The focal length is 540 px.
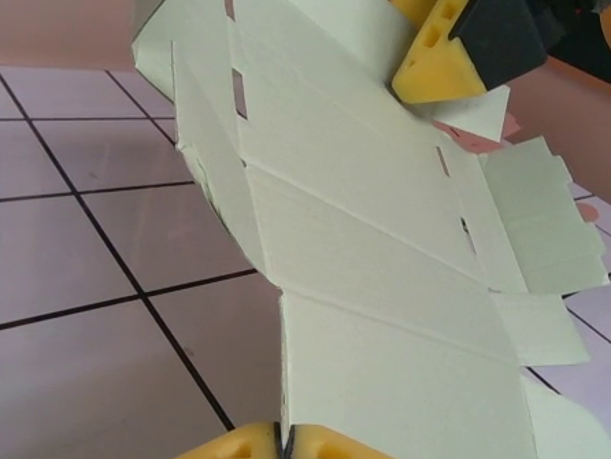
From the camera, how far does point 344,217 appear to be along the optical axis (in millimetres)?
176

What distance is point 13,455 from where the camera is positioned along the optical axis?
0.192m

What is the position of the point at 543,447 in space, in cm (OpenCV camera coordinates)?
(8.7, 8.0, 19.9)

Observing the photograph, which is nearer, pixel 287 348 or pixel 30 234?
pixel 287 348

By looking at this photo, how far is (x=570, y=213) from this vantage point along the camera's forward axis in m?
0.282

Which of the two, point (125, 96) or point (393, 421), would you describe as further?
point (125, 96)

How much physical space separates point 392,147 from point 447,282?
6.3 cm

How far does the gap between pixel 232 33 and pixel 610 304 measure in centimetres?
40.4

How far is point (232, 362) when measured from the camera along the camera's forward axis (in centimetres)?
26.6

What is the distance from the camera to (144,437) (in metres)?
0.216

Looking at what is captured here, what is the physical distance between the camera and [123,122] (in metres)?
0.438

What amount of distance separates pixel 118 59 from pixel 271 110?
17.26 inches

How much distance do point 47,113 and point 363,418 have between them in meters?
0.375

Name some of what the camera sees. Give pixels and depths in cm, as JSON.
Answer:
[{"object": "box panel", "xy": [362, 239], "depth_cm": 17.8}]

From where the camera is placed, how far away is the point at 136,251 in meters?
0.312

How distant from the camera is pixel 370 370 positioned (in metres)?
0.145

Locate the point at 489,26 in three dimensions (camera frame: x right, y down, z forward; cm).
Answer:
(8.0, -8.8, 24.4)

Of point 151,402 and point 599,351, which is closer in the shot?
point 151,402
